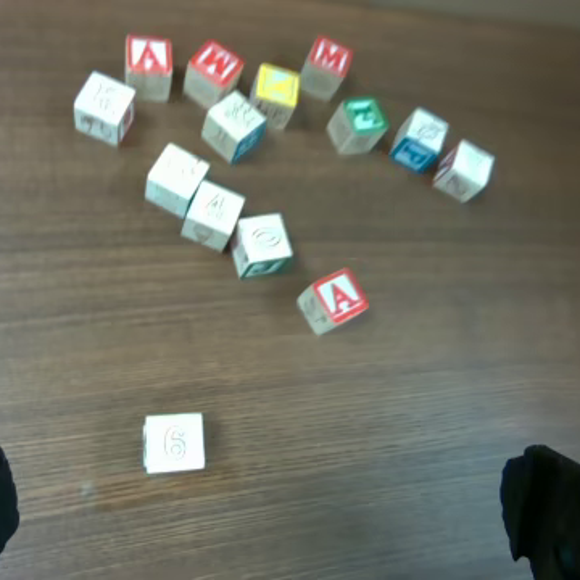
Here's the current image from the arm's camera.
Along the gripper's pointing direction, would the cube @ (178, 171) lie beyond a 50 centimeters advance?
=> Nope.
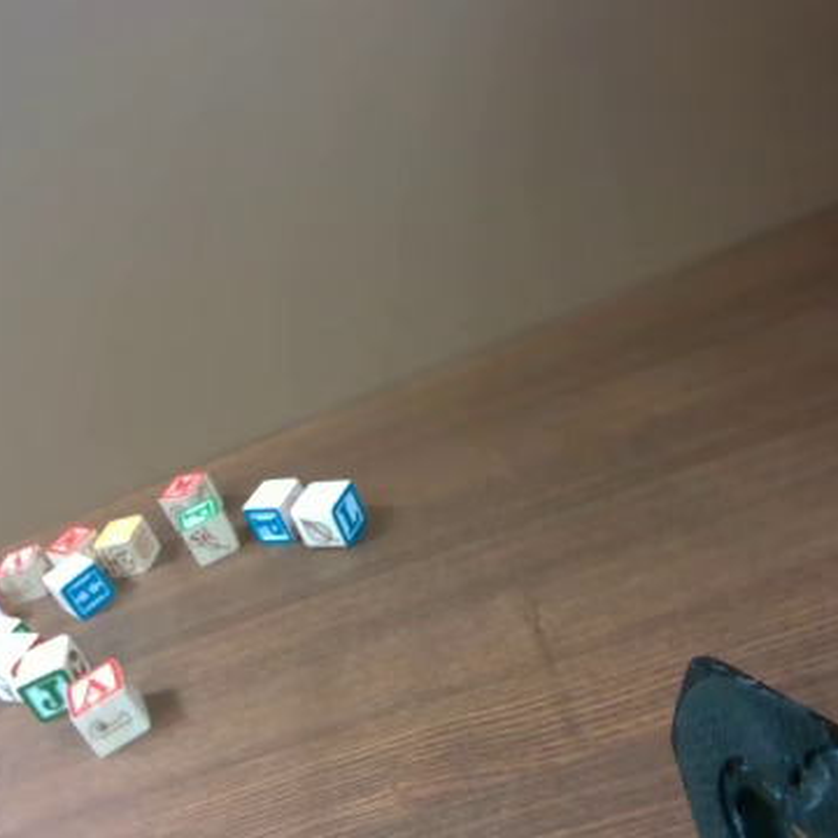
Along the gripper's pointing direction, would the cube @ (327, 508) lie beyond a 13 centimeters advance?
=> Yep.
